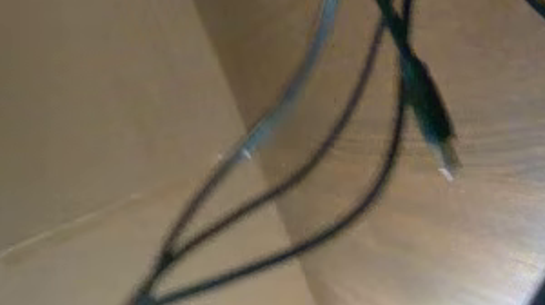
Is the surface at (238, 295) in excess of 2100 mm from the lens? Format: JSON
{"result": false}
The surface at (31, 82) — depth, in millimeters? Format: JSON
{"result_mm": 868}
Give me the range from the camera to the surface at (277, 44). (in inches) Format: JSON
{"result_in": 25.6}
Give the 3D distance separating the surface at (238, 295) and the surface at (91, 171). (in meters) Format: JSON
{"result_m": 0.311}
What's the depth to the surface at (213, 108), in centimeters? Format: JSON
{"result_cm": 94.4}
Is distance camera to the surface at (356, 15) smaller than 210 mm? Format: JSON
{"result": false}
